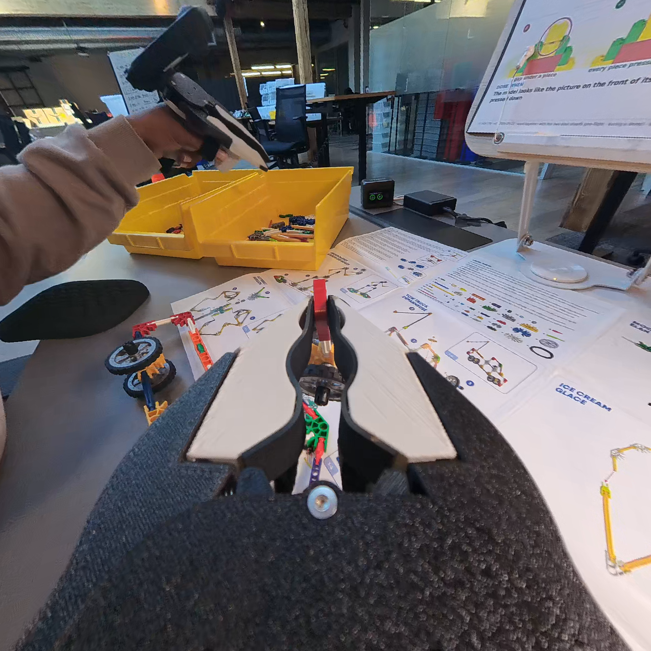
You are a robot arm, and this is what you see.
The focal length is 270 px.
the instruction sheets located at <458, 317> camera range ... 12.7 inches
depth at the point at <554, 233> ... 80.7 inches
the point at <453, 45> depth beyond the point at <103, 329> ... 132.8 inches
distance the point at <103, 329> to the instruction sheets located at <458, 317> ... 17.8 inches
